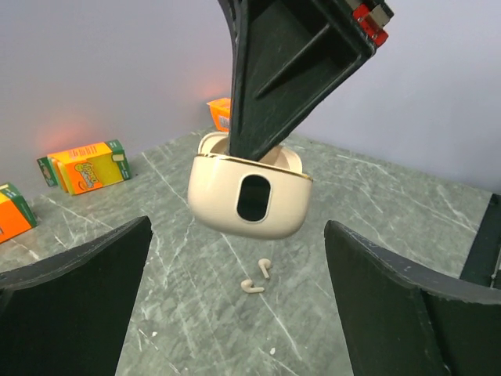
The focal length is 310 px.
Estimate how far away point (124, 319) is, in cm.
12.1
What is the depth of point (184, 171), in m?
0.688
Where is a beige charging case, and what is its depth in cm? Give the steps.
Location: (243, 197)
Edges: (190, 174), (308, 202)
Size in pixels = √((308 − 190)² + (202 − 174)²) = 121 px
True size ≈ 5.2 cm
Distance from the camera = focal length × true size ÷ size in pixels = 310 × 5.2 ÷ 121 = 13.3 cm
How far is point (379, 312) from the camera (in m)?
0.087
